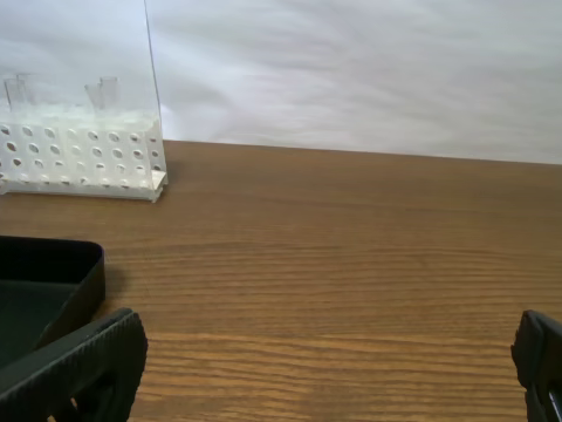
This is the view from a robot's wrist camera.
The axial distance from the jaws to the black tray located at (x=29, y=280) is 191 millimeters.
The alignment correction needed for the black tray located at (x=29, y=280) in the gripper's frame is 268 millimeters to the left and 137 millimeters down.
